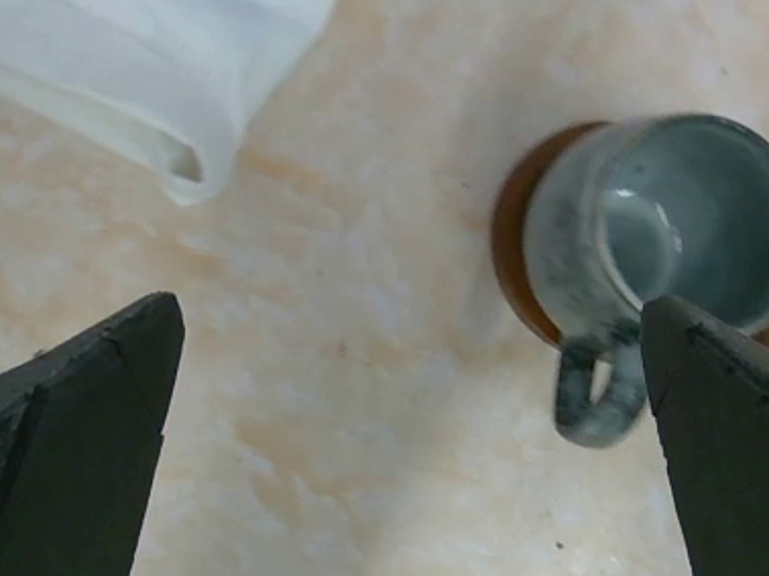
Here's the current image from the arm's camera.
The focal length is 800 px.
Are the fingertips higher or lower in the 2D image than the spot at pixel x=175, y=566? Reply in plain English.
In the 2D image, the fingertips appear higher than the spot at pixel x=175, y=566.
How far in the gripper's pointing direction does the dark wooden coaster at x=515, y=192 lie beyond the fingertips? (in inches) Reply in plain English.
The fingertips would come level with the dark wooden coaster at x=515, y=192 after a forward move of 6.1 in.
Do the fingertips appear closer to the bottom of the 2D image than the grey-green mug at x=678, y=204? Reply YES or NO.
YES.
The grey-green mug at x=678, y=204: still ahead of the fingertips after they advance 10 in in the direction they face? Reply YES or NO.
NO
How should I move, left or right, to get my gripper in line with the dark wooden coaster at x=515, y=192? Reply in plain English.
Compared with the jaws, the dark wooden coaster at x=515, y=192 is off to the right.
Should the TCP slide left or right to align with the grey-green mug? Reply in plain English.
To reach the grey-green mug, the hand has to go right.
